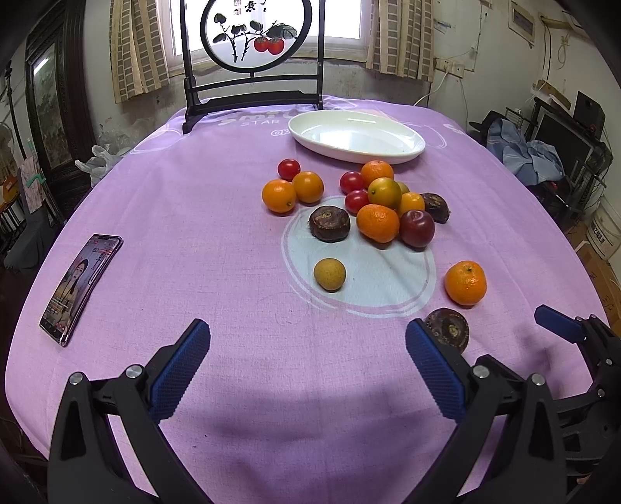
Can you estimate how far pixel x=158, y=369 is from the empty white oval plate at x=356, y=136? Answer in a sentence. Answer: I'd say 0.48 m.
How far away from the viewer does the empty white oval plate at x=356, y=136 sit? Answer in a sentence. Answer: Its depth is about 0.42 m.
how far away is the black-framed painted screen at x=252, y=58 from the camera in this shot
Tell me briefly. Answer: 0.43 m from the camera.
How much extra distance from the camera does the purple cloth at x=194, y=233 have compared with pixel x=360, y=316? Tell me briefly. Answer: Something like 0.06 m.
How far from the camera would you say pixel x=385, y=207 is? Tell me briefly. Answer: Looks like 0.22 m.
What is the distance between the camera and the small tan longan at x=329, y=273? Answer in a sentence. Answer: That's 0.19 m.
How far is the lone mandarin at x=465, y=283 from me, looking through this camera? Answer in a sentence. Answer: It's roughly 0.17 m from the lens.
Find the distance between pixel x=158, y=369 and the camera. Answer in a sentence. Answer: I'd say 0.07 m.
